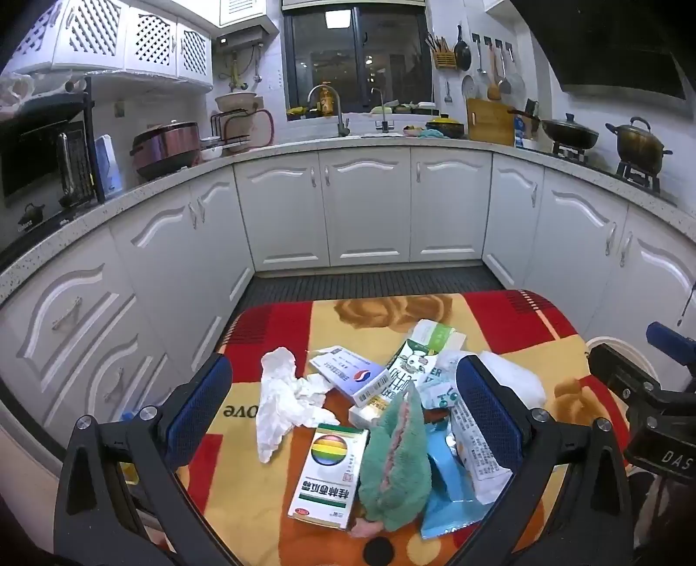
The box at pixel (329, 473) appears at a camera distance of 0.194 meters.
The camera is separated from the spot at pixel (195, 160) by 1.056 meters.
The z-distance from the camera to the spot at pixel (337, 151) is 1.205 meters.
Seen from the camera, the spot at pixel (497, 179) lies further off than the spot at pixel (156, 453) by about 1.118 meters.
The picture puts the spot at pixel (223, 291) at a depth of 1.150 meters.
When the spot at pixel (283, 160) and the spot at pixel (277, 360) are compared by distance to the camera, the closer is the spot at pixel (277, 360).
